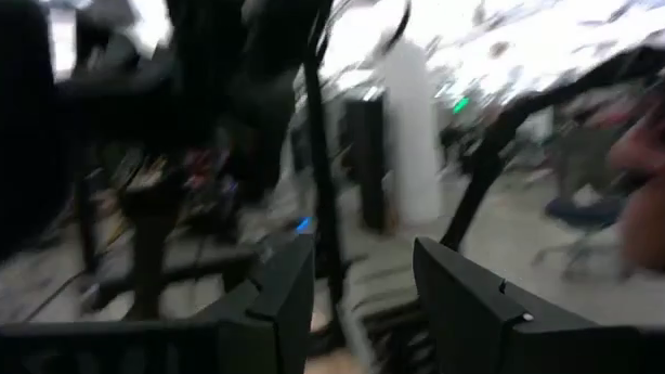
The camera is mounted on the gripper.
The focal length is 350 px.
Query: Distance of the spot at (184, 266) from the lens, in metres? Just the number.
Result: 0.920
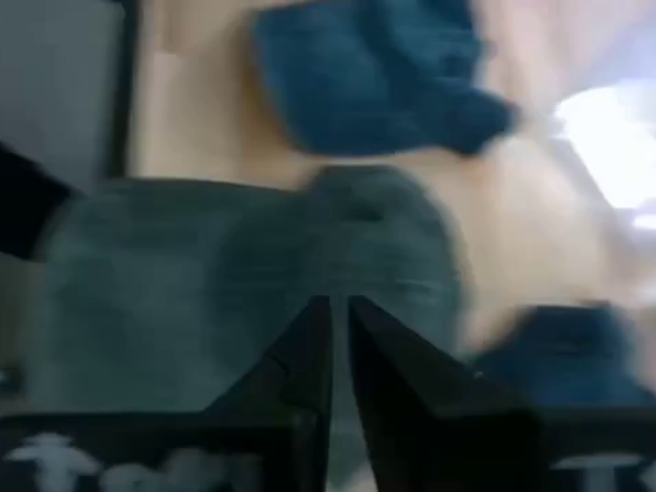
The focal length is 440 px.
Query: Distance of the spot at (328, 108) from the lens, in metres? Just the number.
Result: 0.302
